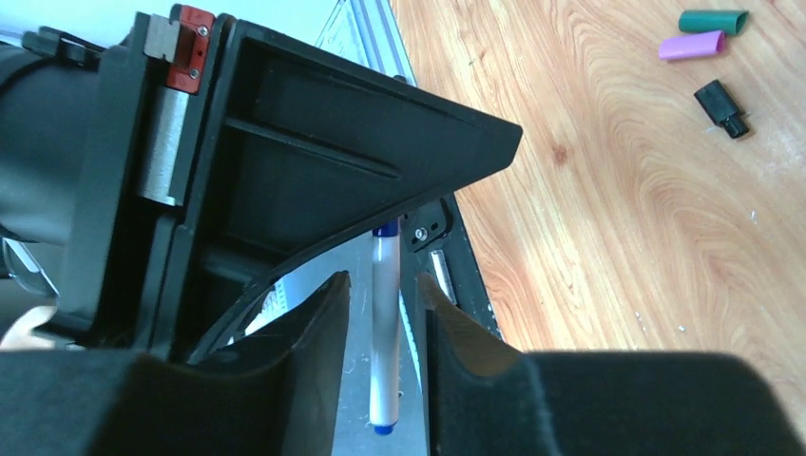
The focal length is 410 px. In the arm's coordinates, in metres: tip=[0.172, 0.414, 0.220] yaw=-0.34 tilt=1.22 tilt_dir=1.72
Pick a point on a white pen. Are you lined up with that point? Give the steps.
White pen: pixel (384, 356)
Going straight down, the gripper lands at: (382, 279)
Error right in the image: about 0.004 m
Error up in the image: about -0.027 m
Image right, in the arm's axes = (cos(yaw), sin(yaw)) = (cos(-0.34), sin(-0.34)) = (0.943, -0.333)
Image up, in the arm's axes = (-sin(yaw), cos(yaw)) = (0.333, 0.943)
Move = error right * image right + error up * image up = 0.004 * (0.943, -0.333) + (-0.027) * (0.333, 0.943) = (-0.005, -0.027) m
Goal = tip + move = (0.172, 0.414) + (-0.005, -0.027) = (0.167, 0.387) m
Length of the move = sqrt((-0.005)^2 + (-0.027)^2) = 0.027 m
Lined up (within 0.02 m)? 0.027 >= 0.02, so no
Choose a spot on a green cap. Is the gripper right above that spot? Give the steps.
Green cap: pixel (698, 21)
Going straight down, the gripper lands at: (382, 279)
Error right in the image: about 0.054 m
Error up in the image: about 0.145 m
Image right, in the arm's axes = (cos(yaw), sin(yaw)) = (cos(-0.34), sin(-0.34)) = (0.943, -0.333)
Image up, in the arm's axes = (-sin(yaw), cos(yaw)) = (0.333, 0.943)
Move = error right * image right + error up * image up = 0.054 * (0.943, -0.333) + 0.145 * (0.333, 0.943) = (0.099, 0.119) m
Goal = tip + move = (0.172, 0.414) + (0.099, 0.119) = (0.271, 0.533) m
Length of the move = sqrt(0.099^2 + 0.119^2) = 0.155 m
Lined up (within 0.02 m)? 0.155 >= 0.02, so no
